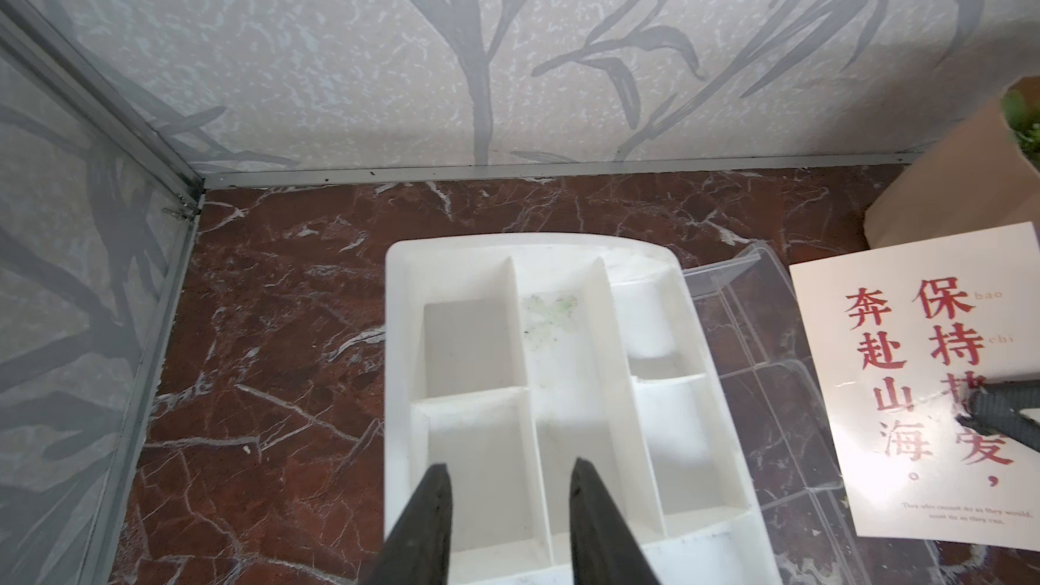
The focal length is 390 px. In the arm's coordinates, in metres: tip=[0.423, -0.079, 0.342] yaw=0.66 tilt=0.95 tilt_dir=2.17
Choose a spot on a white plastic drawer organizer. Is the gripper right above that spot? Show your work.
White plastic drawer organizer: pixel (549, 355)
Where the gripper would land: (489, 479)
Error right in the image: about 0.034 m
Error up in the image: about 0.061 m
Image right, in the arm's axes = (cos(yaw), sin(yaw)) = (cos(0.66), sin(0.66)) = (0.790, 0.613)
Image up, in the arm's axes = (-sin(yaw), cos(yaw)) = (-0.613, 0.790)
Move = error right * image right + error up * image up = 0.034 * (0.790, 0.613) + 0.061 * (-0.613, 0.790) = (-0.011, 0.069) m
New position = tip + move = (0.423, -0.079) + (-0.011, 0.069) = (0.412, -0.010) m
Distance to move = sqrt((-0.011)^2 + 0.069^2) = 0.070 m
Lined up (within 0.02 m)? 0.070 >= 0.02, so no
